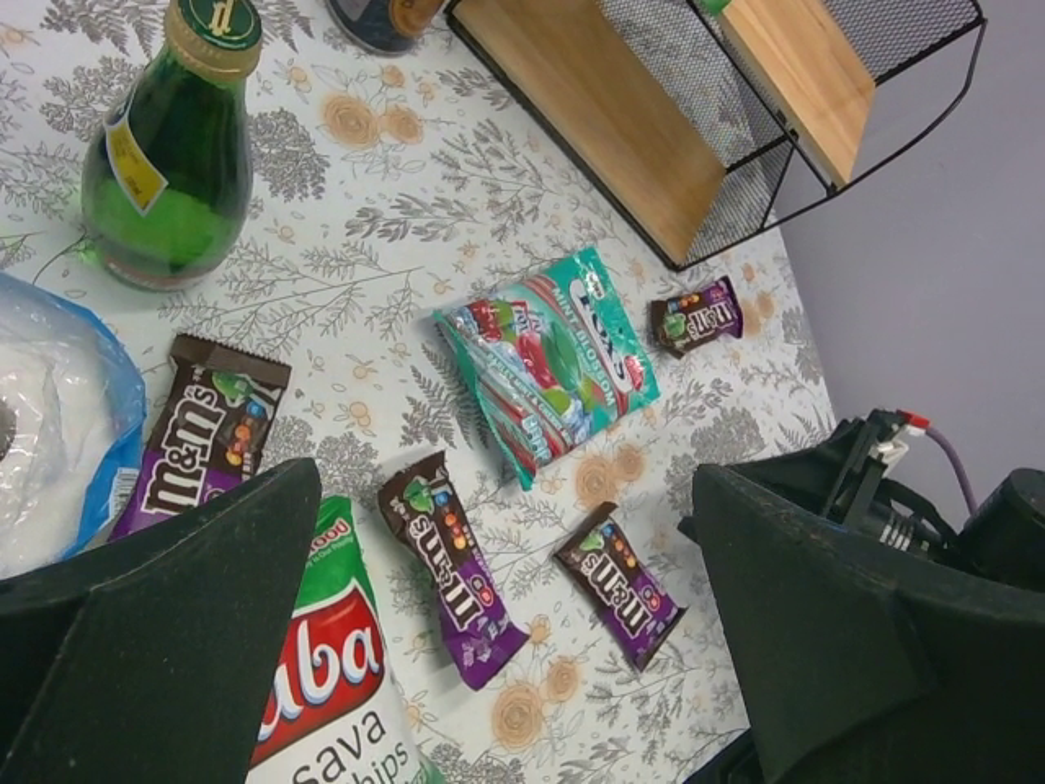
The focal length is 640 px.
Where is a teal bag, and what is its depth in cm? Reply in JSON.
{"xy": [547, 360], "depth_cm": 45.5}
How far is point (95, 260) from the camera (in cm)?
33.1
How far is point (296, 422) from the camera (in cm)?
37.3
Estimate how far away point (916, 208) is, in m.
0.658
